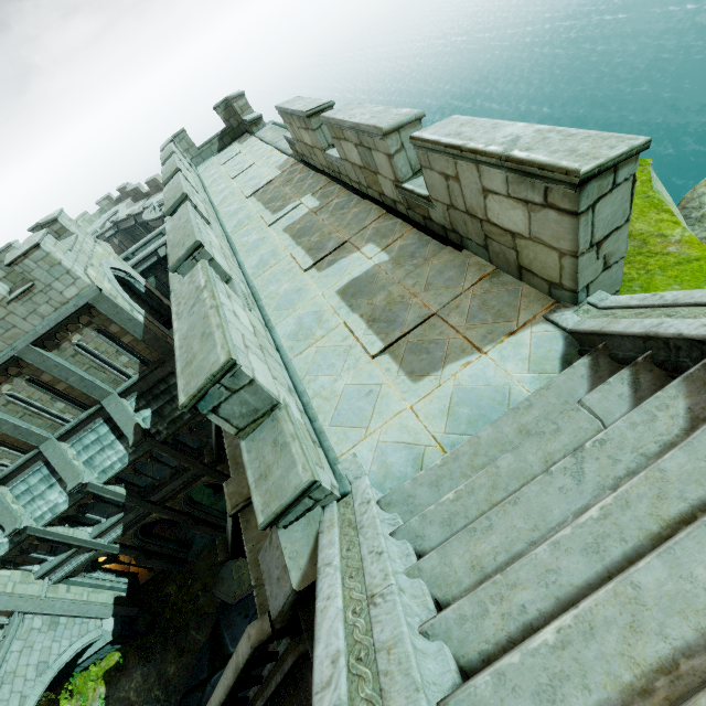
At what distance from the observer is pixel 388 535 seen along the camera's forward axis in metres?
2.49

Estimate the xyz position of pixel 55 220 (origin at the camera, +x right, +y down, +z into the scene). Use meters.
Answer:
(-10.98, -4.91, 13.04)

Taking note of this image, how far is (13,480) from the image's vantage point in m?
15.3

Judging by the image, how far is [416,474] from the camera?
2.90m

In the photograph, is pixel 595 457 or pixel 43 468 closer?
pixel 595 457

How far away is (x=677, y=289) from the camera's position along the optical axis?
3.51 meters

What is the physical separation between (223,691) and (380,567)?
25.9ft

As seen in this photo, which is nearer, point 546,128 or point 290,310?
point 546,128

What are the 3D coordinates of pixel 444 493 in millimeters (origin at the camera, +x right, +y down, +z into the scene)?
(696, 1076, 2701)

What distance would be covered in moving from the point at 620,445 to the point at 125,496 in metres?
19.8

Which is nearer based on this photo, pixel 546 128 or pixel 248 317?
pixel 546 128

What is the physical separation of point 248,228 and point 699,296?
8.06 metres

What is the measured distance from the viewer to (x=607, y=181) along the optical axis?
2.57 meters

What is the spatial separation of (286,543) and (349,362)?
2029 millimetres

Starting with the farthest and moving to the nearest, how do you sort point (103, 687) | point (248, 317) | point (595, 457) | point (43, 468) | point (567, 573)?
point (103, 687)
point (43, 468)
point (248, 317)
point (595, 457)
point (567, 573)

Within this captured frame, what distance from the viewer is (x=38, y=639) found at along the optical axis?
16.1 metres

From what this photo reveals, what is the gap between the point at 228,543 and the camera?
9.72 metres

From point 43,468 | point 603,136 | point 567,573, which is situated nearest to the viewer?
point 567,573

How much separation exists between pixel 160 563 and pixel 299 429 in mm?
22396

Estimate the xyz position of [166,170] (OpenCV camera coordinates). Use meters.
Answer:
(-5.43, -5.30, 10.25)

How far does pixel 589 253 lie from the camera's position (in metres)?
2.96

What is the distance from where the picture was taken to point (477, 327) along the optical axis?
3.77 metres

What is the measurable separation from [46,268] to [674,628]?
15.5 meters
